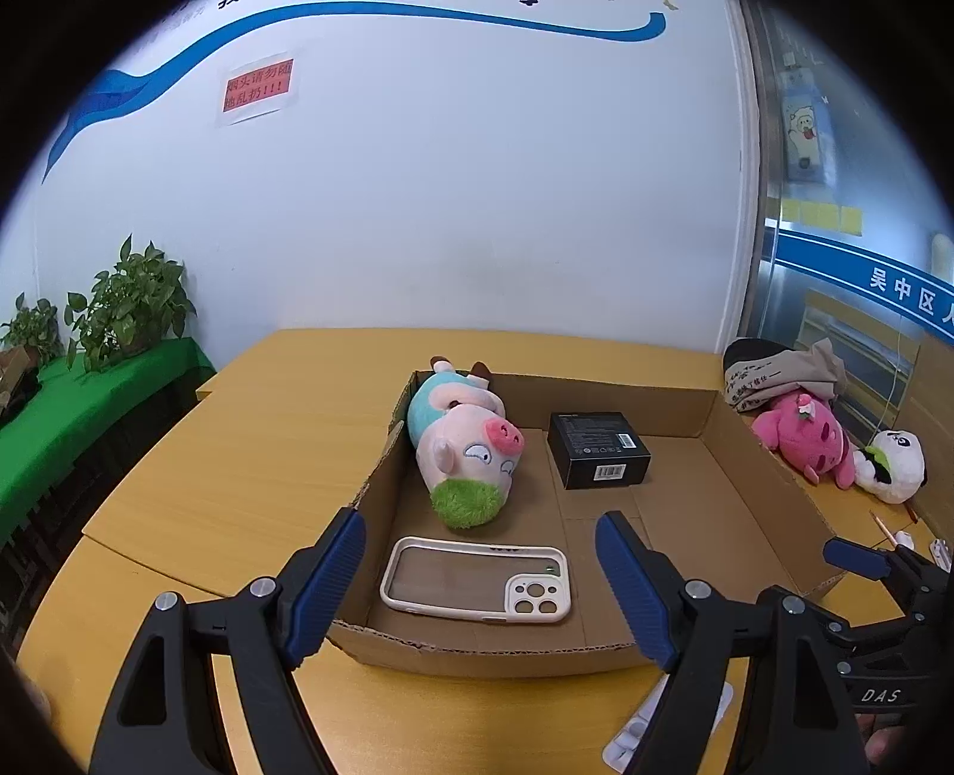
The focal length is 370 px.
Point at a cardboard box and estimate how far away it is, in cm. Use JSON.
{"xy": [716, 504], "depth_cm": 36.8}
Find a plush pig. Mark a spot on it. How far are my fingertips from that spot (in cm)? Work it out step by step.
Where the fingertips would meet: pixel (478, 509), depth ≈ 13.1 cm
Plush pig: pixel (468, 448), depth ≈ 31.4 cm
Forward = object depth − fingertip depth = 31.4 − 13.1 = 18.3 cm
Right of the fingertips ≈ -0.9 cm
Down from the fingertips ≈ -0.5 cm
Total distance = √(forward² + right² + down²) = √(18.3² + (-0.9)² + (-0.5)²) = 18.3 cm
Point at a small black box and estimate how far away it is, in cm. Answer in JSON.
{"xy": [597, 450], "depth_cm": 38.6}
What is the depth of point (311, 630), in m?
0.067
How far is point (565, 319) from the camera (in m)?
0.916
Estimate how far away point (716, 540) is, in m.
0.320
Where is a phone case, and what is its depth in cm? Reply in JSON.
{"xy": [452, 579], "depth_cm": 28.2}
